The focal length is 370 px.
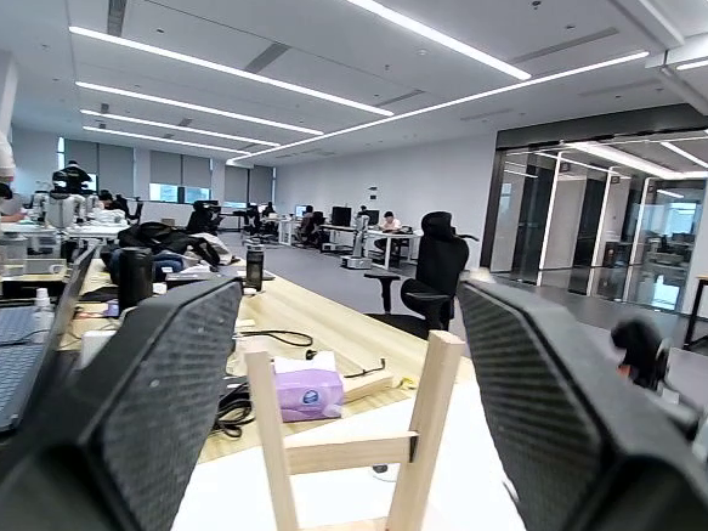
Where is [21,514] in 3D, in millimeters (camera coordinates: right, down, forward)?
(-40, 30, 42)

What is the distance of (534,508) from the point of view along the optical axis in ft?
0.208

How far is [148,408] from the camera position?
5.9 cm

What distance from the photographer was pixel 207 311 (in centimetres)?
7.9

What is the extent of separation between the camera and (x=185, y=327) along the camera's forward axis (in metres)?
0.070

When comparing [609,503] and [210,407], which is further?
[210,407]

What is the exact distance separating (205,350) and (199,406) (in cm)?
1.2

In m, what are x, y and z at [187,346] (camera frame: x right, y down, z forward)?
(-0.032, 0.016, 0.070)

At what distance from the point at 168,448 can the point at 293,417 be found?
56.8cm

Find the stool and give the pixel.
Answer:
(354, 464)

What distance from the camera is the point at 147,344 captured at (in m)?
0.061

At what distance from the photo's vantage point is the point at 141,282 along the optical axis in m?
0.929

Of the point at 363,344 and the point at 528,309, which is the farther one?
the point at 363,344

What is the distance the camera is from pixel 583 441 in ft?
0.173

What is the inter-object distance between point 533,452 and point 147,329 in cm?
7.1

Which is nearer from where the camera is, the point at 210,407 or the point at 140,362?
the point at 140,362

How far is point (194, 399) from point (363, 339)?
94.4 centimetres

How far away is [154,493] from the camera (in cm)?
6.1
